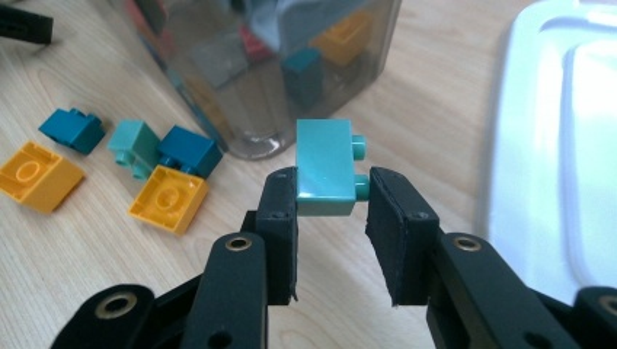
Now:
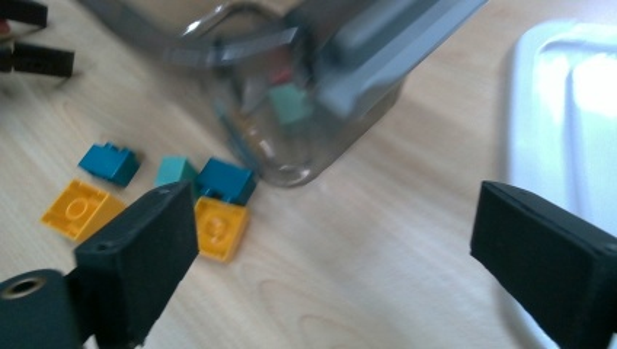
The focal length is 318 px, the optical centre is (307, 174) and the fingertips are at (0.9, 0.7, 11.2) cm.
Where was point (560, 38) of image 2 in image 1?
[562, 15]
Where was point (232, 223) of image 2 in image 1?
[187, 195]
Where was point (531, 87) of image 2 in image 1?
[526, 66]
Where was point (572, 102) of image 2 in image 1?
[570, 84]
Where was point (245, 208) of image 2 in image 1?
[203, 180]
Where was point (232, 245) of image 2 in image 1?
[183, 216]
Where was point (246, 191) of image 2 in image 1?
[207, 162]
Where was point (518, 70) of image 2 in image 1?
[513, 47]
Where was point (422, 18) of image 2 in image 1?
out of view
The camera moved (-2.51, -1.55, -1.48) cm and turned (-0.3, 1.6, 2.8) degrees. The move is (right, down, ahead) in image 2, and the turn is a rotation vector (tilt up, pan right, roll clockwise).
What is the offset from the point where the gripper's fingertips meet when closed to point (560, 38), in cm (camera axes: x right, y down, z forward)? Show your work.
In image 1: (562, 15)
Lens distortion: small
With the camera's turn undone = (562, 15) rotated by (0.3, -1.6, -2.8) degrees = (541, 4)
Disparity in y = 4 - 38 = -34 px
Pixels from centre = 4 - 174 = -170 px
Depth = (focal length · move down - pixels from centre · move ahead) / disparity = (318 · (-1.55) - (-170) · (-1.48)) / (-34) = (-492.9 - 251.6) / (-34) = -744.5 / (-34) = 21.9 cm
Right of the camera ≈ 17.7 cm
Down from the camera ≈ -9.5 cm
From the fingertips = (right, down, depth) - fingertips = (17.7, -9.5, 21.9) - (0.9, 0.7, 11.2) = (16.8, -10.2, 10.7) cm
Between the fingers? no
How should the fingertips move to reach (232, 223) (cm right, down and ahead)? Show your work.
In image 1: (187, 195)
Lens distortion: small
With the camera's turn undone = (187, 195) rotated by (0.3, -1.6, -2.8) degrees = (178, 200)
Disparity in x = 178 - 232 = -54 px
Pixels from centre = 178 - 307 = -129 px
Depth = (focal length · move right - pixels from centre · move ahead) / disparity = (318 · (-2.51) - (-129) · (-1.48)) / (-54) = (-798.18 - 190.92) / (-54) = -989.1 / (-54) = 18.3 cm
Right of the camera = (x - centre x) · depth / focal length = (232 - 307) · 18.3 / 318 = -4.3 cm
Down from the camera = (y - centre y) · depth / focal length = (223 - 174) · 18.3 / 318 = 2.8 cm
From the fingertips = (right, down, depth) - fingertips = (-4.3, 2.8, 18.3) - (0.9, 0.7, 11.2) = (-5.2, 2.1, 7.1) cm
Between the fingers? no
